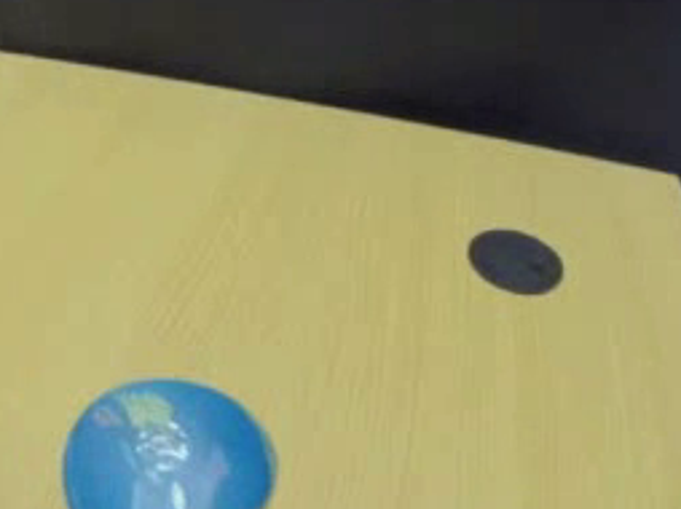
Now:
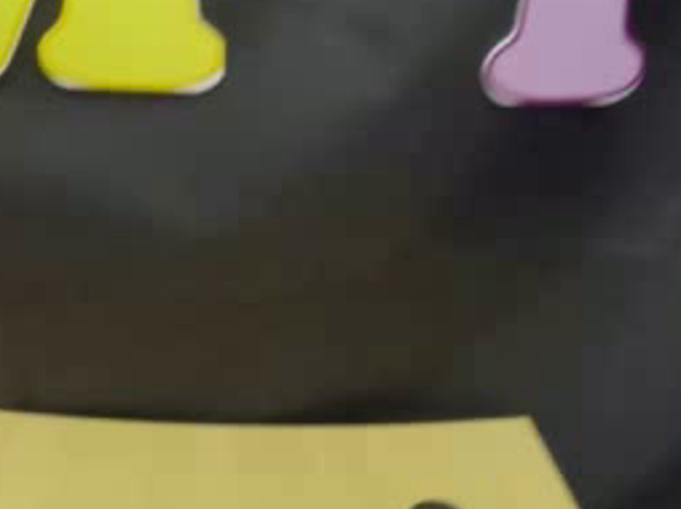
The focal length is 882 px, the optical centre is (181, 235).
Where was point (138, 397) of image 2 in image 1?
[147, 18]
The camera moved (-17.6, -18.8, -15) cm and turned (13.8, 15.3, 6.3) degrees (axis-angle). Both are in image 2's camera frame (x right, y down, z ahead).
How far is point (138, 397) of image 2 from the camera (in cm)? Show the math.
Match in image 1: (147, 18)
Lens distortion: too large to triangulate
Estimated depth ≈ 80.7 cm
